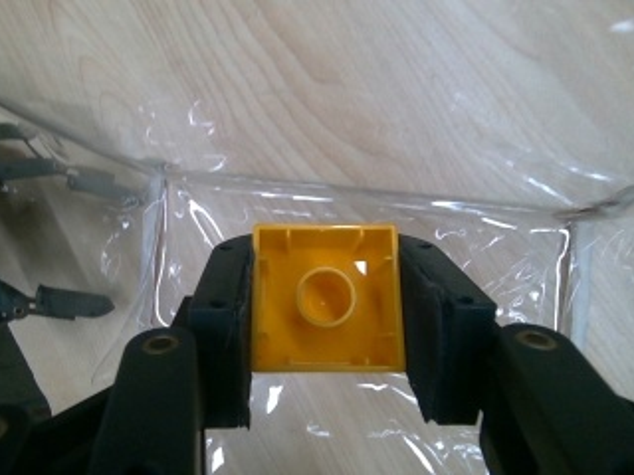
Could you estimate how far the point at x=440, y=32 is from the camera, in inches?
Seen from the camera, the point at x=440, y=32 lies at a depth of 9.8 inches.
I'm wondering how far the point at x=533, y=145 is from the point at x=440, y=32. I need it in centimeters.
The distance of the point at x=440, y=32 from the point at x=533, y=145 is about 8.2 centimeters.
